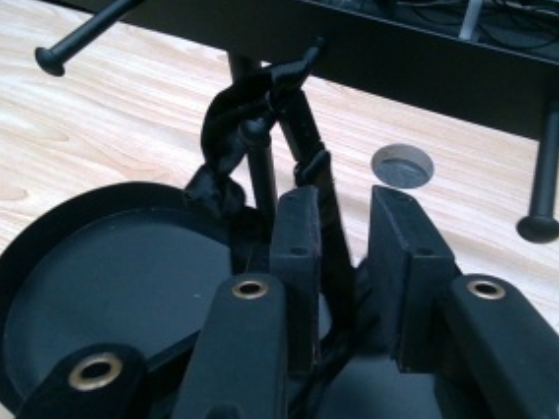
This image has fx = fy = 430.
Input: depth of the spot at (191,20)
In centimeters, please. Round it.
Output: 14
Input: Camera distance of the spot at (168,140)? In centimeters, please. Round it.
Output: 37
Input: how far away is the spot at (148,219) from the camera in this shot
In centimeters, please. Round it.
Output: 32
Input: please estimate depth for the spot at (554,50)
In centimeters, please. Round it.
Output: 147
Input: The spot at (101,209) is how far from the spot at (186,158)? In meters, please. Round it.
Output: 0.08
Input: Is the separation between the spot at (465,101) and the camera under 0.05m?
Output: no
